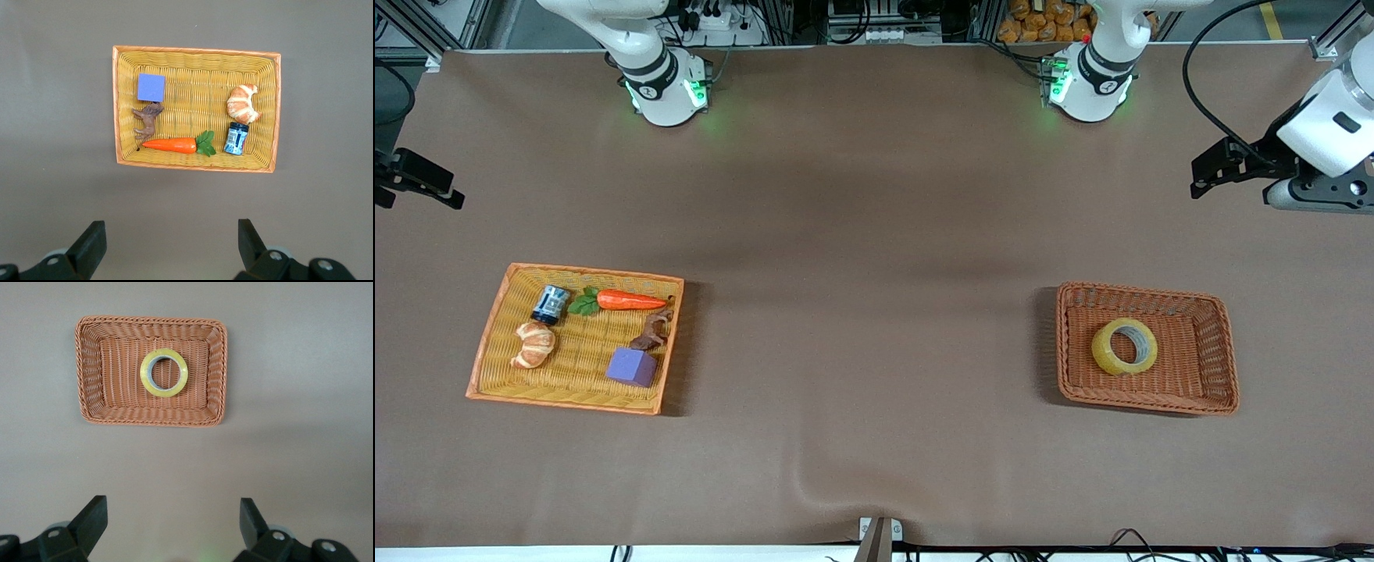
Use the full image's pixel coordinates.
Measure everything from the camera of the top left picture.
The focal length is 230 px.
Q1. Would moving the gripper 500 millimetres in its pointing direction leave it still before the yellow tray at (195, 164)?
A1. No.

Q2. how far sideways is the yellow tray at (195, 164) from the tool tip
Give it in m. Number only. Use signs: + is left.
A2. -0.035

